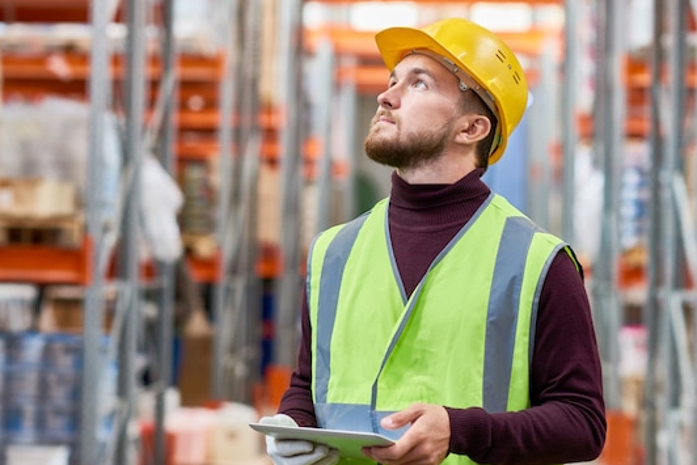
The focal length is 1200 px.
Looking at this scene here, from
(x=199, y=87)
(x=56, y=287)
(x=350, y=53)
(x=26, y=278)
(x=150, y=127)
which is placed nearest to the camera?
(x=26, y=278)

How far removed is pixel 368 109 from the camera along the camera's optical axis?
23.3 m

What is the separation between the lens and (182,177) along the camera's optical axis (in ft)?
38.7

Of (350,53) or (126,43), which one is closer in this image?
(126,43)

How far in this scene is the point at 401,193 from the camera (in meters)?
2.72

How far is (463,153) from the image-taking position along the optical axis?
8.96 feet

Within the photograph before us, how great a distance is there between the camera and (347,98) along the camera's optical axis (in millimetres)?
19343

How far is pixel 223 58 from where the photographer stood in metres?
10.0

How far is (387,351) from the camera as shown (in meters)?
2.53

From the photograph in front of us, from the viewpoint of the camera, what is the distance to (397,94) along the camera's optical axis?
8.91 feet

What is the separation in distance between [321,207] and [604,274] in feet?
17.3

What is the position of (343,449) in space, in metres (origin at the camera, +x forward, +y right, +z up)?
(2.46, -0.01, -0.45)

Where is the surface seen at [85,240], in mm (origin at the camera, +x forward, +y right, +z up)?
(6004, -1314, -39)

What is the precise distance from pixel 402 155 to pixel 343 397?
0.55 metres

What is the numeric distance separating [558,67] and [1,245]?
13.0 meters

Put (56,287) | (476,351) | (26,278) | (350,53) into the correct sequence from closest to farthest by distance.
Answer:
(476,351) → (26,278) → (56,287) → (350,53)

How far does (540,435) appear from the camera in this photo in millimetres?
2412

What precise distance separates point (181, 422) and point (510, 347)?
6.31 meters

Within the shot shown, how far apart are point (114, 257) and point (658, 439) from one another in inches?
141

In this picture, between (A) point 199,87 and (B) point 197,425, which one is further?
(A) point 199,87

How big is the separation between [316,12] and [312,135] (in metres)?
5.06

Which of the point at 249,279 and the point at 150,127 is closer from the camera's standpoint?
the point at 150,127

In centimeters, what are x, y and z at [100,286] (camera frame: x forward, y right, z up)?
(604, -125, -27)
